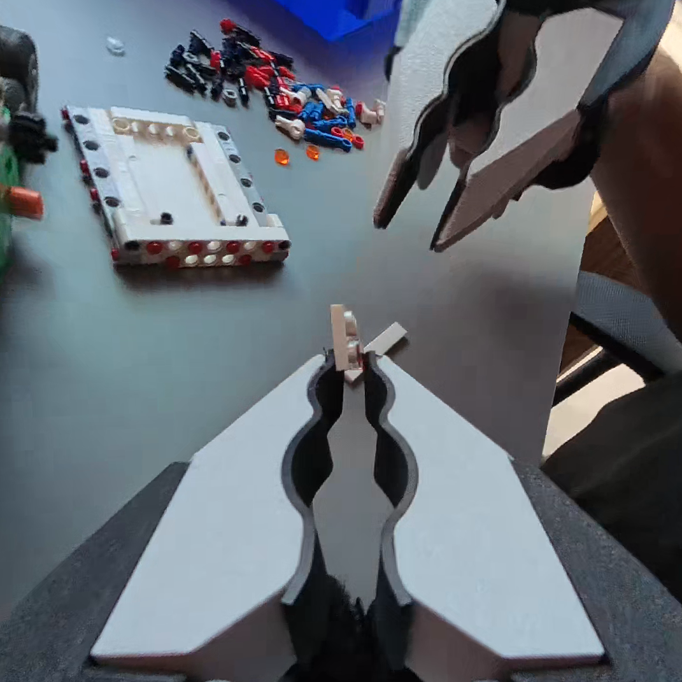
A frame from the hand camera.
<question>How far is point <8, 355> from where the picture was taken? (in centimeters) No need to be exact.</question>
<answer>17</answer>
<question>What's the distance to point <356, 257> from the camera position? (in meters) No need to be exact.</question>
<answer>0.28</answer>
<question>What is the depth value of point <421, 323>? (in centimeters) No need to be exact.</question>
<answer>27</answer>
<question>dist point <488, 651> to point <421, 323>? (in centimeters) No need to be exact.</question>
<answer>21</answer>
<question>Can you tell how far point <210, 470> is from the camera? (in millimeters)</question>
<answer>92</answer>
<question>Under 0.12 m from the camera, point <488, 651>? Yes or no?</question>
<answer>yes</answer>
